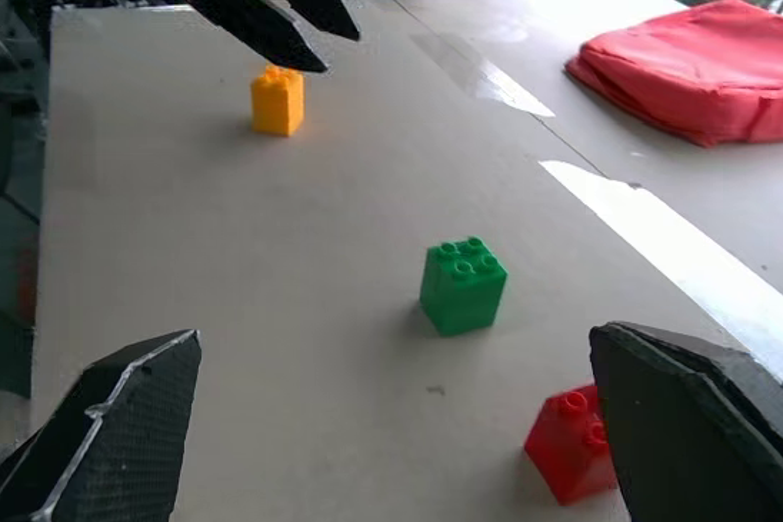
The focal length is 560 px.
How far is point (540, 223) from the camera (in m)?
0.365
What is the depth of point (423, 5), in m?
0.695
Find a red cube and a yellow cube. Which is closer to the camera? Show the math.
Red cube: at (573, 444), depth ≈ 21.0 cm
Yellow cube: at (277, 99), depth ≈ 42.1 cm
Compare the depths: 21.0 < 42.1
Answer: red cube
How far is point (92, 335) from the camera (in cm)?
27.7
